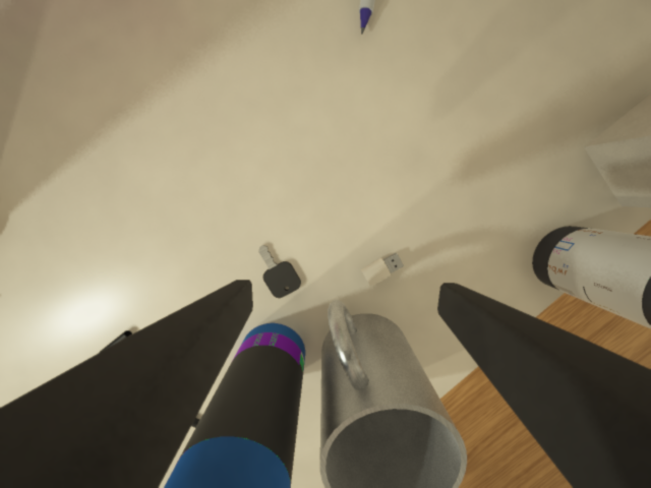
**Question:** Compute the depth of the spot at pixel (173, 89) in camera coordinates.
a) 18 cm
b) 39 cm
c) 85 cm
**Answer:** a)

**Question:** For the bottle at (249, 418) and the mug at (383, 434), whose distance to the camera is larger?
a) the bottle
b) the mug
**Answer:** b)

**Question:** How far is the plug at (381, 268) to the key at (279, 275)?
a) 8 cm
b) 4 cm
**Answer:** a)

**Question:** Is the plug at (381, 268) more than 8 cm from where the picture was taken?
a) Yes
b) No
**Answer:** a)

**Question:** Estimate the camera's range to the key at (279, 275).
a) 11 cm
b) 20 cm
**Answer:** b)

